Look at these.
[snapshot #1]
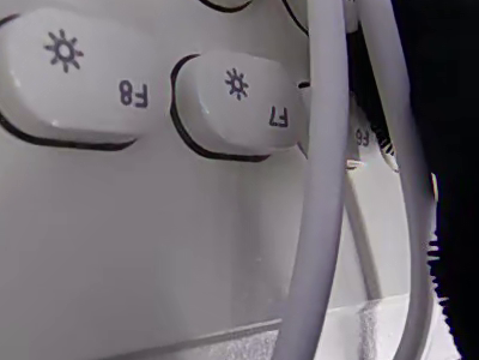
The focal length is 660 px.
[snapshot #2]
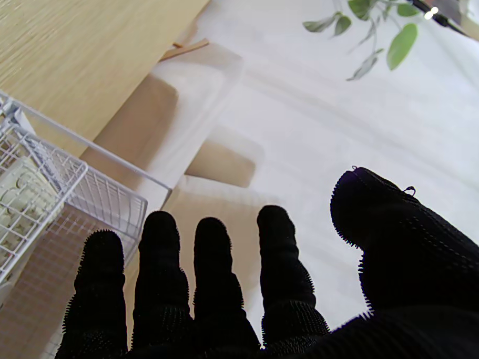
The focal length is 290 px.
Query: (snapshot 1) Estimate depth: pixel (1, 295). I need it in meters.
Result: 0.060
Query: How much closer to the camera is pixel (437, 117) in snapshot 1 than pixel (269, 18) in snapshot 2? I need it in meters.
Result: 0.655
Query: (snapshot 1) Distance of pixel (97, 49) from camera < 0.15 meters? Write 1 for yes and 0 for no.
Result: 1
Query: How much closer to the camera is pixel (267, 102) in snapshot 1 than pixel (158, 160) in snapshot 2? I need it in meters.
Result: 0.445
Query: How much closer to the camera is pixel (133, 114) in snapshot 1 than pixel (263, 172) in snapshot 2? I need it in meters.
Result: 0.528
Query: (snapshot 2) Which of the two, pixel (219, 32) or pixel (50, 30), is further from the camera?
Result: pixel (219, 32)
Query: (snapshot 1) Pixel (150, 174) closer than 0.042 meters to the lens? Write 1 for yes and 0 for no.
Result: 0
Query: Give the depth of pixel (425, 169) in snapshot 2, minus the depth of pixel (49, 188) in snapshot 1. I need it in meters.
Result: 0.617
